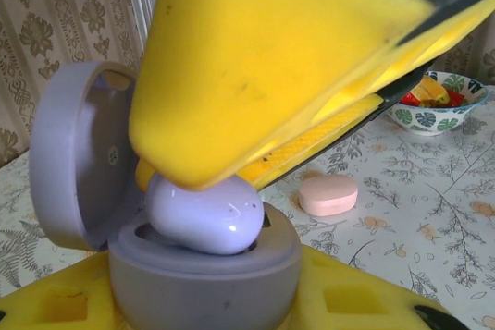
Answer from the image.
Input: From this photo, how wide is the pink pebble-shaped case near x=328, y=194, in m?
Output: roughly 0.06 metres
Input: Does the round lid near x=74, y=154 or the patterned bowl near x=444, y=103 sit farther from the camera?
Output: the patterned bowl
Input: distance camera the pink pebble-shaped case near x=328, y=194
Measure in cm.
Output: roughly 36 centimetres
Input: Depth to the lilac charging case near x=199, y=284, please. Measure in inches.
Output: roughly 2 inches
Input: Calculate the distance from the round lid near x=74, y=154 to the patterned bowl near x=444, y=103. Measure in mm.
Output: roughly 513 millimetres
